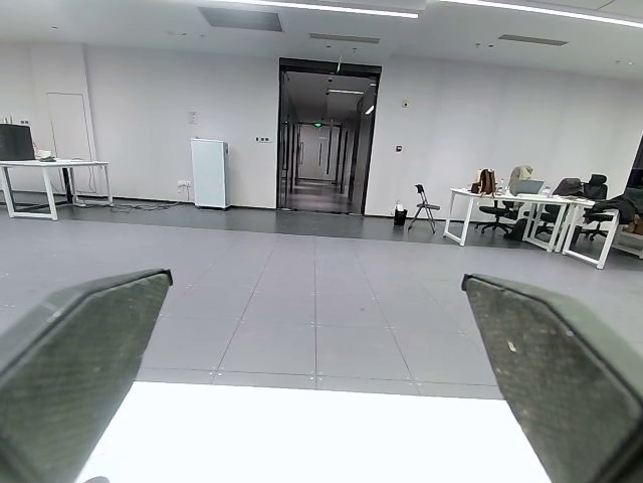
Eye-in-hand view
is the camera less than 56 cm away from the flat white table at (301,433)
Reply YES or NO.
YES.

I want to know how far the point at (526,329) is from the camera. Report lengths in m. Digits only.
0.071

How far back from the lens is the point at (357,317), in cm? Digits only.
178.4

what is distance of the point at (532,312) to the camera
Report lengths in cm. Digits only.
6.7

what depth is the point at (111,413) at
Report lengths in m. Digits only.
0.076

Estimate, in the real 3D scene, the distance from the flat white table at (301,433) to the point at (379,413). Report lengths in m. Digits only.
0.099

